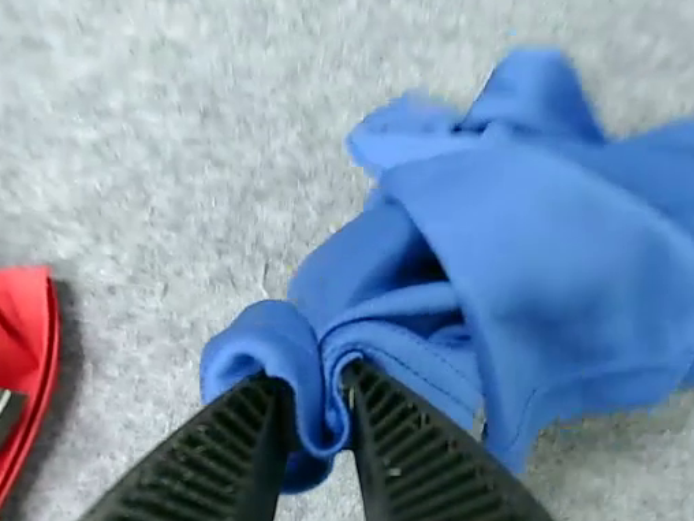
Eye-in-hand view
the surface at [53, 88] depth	29.3 cm
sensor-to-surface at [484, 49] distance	30.3 cm
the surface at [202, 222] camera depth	28.6 cm
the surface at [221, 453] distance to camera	9.8 cm
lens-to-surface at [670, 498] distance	27.6 cm
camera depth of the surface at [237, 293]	28.2 cm
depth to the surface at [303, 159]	29.2 cm
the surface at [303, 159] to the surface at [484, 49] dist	10.3 cm
